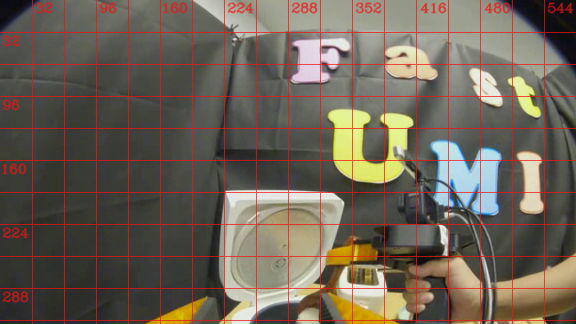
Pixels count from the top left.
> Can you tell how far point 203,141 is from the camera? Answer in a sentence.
The distance from the camera to point 203,141 comes out to 38 inches.
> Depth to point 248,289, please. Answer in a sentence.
From the viewpoint of this photo, point 248,289 is 15 inches away.
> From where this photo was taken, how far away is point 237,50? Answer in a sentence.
The estimated depth of point 237,50 from the camera is 47 inches.
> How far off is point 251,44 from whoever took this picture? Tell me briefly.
Point 251,44 is at a depth of 46 inches.
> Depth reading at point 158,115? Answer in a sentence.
The estimated depth of point 158,115 from the camera is 29 inches.
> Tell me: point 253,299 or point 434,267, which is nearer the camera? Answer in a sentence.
From the camera's viewpoint, the closer of point 253,299 and point 434,267 is point 434,267.
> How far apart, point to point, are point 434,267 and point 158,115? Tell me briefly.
Straight-line distance, point 434,267 to point 158,115: 36 inches.
